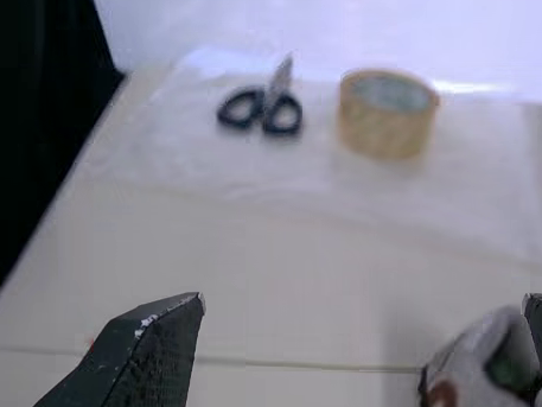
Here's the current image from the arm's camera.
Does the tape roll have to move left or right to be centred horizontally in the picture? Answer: left
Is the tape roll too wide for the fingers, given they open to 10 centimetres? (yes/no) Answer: no
